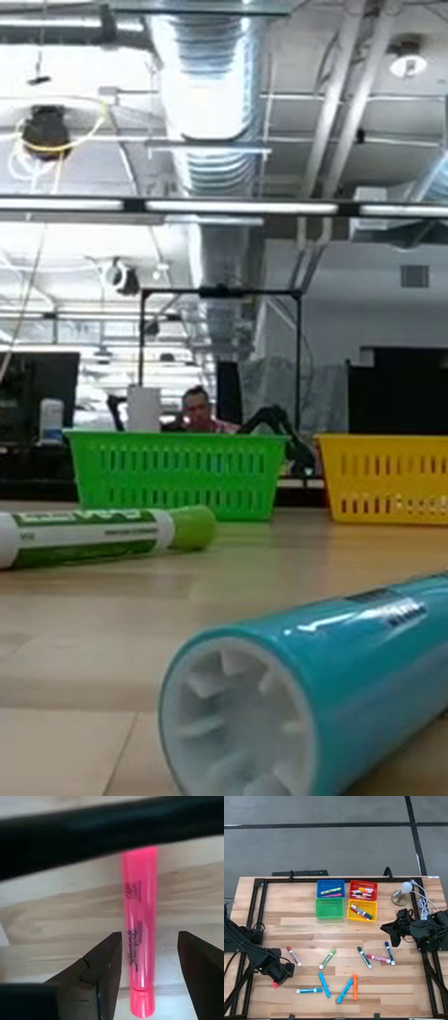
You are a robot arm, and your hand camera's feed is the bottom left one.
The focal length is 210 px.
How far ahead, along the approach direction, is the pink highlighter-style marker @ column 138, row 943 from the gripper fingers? Approx. 6mm.
